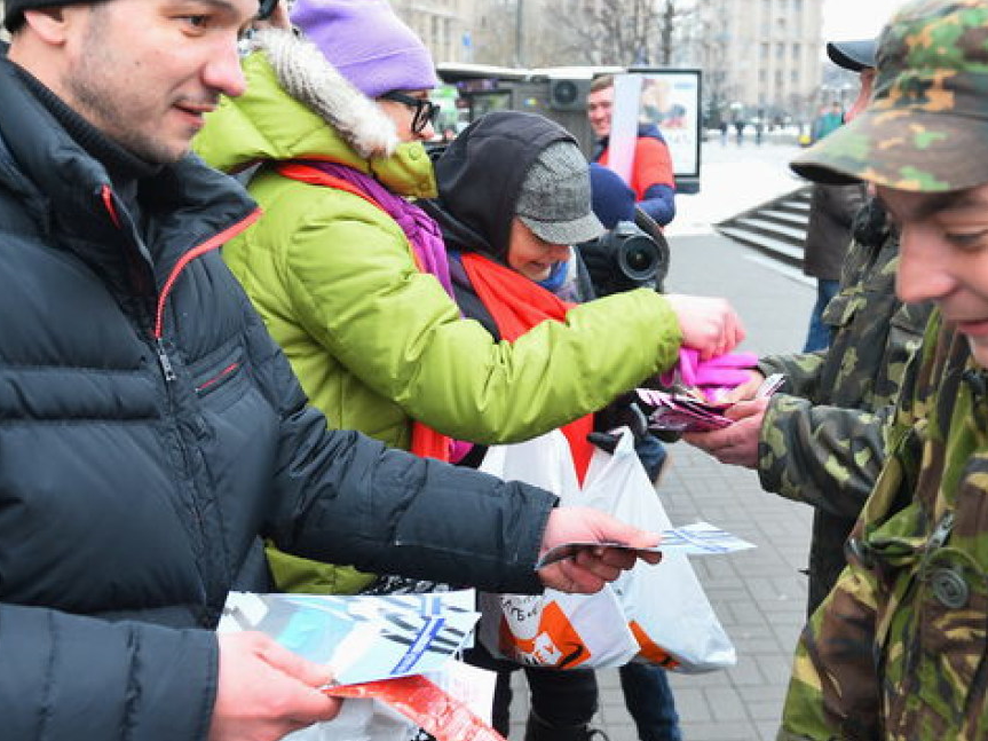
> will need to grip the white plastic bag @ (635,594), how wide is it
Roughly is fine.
approximately 0.3 m
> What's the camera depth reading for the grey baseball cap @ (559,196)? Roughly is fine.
approximately 2.5 m
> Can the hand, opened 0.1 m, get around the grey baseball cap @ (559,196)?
no
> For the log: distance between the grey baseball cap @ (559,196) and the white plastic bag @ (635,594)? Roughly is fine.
approximately 0.6 m
